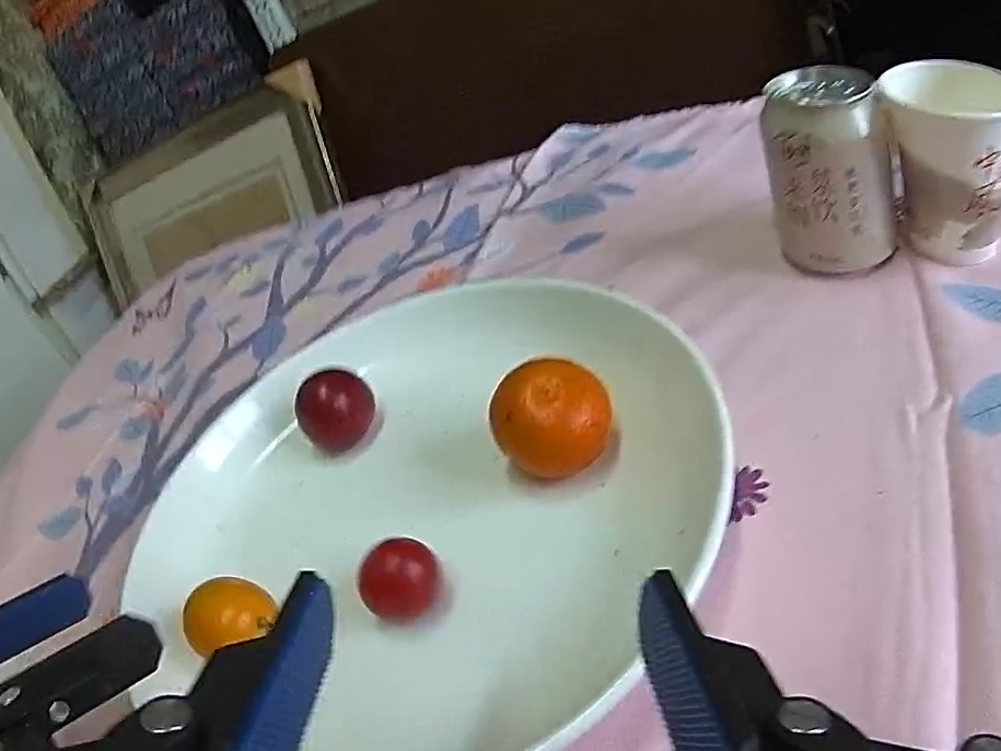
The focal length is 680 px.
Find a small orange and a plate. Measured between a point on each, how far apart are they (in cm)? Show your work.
Small orange: pixel (548, 406), depth ≈ 23.9 cm
Plate: pixel (439, 708), depth ≈ 20.4 cm
Gap across the image ≈ 10.5 cm
Depth gap = 23.9 - 20.4 = 3.5 cm
Distance = √(gap across the image² + depth gap²) = √(10.5² + 3.5²) = 11.1 cm
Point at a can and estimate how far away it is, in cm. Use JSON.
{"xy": [827, 154], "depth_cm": 25.3}
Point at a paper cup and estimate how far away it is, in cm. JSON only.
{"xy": [950, 115], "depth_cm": 21.1}
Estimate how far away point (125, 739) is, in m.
0.068
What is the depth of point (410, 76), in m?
1.024
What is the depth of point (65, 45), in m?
1.151
